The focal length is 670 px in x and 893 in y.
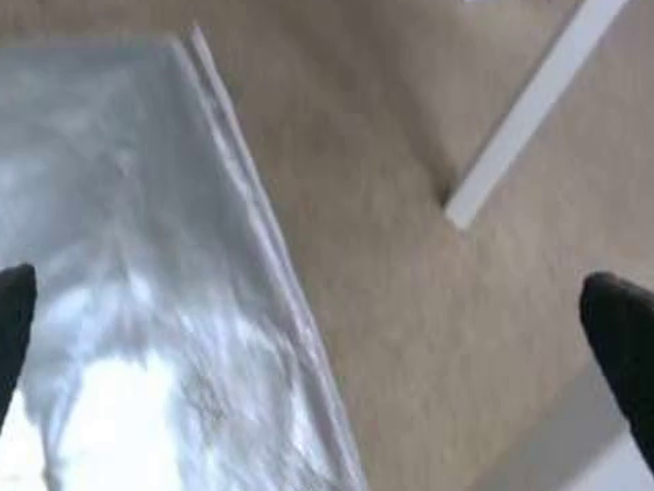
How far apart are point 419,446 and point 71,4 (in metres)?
0.48

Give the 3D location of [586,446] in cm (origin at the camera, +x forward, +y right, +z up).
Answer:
(19.6, 7.2, -4.3)

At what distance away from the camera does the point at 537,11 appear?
4.234 feet

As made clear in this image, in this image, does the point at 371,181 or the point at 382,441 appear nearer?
the point at 382,441

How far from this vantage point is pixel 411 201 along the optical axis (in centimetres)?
78.8

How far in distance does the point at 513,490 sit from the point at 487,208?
2.155ft

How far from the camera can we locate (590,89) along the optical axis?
122.2 centimetres

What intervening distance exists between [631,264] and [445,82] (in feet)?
1.03

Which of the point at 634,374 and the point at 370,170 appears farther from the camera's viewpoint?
the point at 370,170

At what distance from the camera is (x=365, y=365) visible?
60.8 cm

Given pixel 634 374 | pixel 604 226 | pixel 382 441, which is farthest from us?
pixel 604 226

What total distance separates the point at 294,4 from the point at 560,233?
1.367 feet

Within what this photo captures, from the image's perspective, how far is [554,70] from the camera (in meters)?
0.69

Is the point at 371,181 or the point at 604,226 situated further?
the point at 604,226

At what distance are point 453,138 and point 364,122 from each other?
14.8cm

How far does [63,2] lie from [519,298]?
55.8cm

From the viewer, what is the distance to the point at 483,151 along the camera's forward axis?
0.76 metres

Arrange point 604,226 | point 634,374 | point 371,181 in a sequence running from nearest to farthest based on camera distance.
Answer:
point 634,374
point 371,181
point 604,226

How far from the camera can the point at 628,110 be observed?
1252 millimetres

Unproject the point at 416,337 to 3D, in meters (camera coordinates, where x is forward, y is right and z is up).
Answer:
(0.662, 0.085, -0.068)

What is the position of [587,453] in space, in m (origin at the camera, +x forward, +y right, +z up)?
(0.193, 0.072, -0.044)

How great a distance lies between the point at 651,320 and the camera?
108 millimetres

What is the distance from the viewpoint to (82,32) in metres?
0.66
